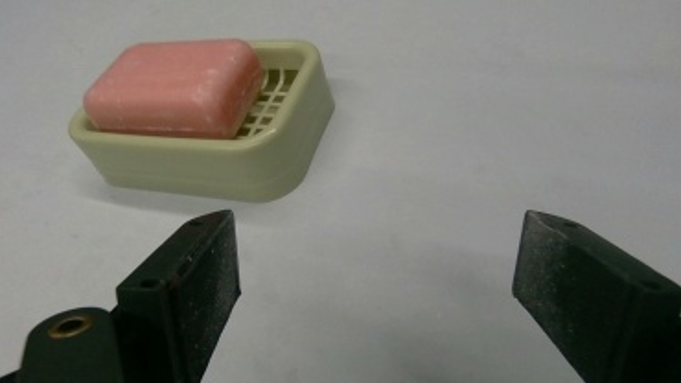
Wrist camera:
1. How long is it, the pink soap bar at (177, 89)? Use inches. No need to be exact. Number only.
3
